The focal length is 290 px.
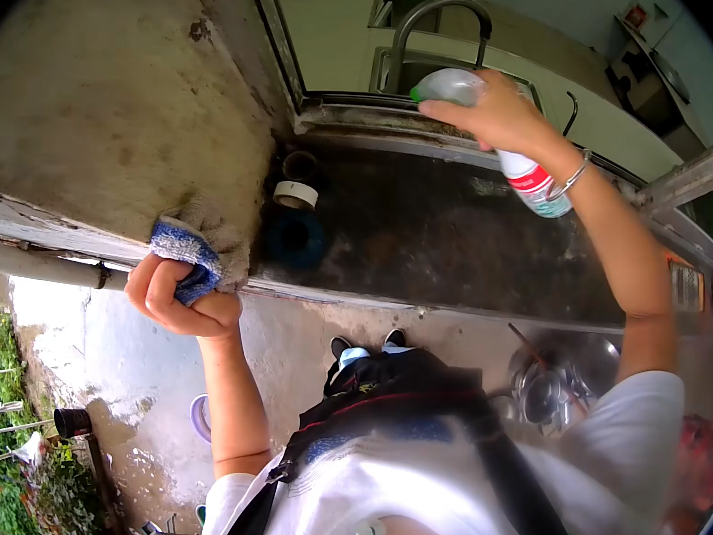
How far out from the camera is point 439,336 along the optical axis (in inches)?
55.58

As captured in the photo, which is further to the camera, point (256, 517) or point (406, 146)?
point (406, 146)

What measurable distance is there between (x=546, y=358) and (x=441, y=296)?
1174mm

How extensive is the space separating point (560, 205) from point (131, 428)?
274.2cm

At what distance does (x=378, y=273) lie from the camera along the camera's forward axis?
1.120ft

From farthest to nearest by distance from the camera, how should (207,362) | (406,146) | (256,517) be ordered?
(406,146), (207,362), (256,517)

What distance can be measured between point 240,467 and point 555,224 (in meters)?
0.54

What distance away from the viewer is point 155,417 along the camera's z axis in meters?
1.51

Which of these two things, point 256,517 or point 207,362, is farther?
point 207,362

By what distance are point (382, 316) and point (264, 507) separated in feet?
4.22

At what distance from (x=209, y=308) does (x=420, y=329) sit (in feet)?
4.27

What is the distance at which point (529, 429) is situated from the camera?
211 millimetres

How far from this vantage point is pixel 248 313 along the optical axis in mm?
1583

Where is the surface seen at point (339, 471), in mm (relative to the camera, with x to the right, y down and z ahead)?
(-12, 159, 182)

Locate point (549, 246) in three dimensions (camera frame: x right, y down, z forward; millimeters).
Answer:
(271, -33, 333)

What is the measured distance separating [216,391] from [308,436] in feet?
0.37

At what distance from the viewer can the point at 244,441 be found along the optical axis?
0.27 m

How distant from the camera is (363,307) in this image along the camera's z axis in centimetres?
143.3

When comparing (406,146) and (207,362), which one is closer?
(207,362)

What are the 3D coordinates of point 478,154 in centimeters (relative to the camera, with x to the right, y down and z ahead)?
(15.8, -14.8, 32.6)

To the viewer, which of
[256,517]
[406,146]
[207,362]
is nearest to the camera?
[256,517]

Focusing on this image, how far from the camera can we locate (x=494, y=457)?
17.1cm

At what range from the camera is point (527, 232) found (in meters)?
0.34
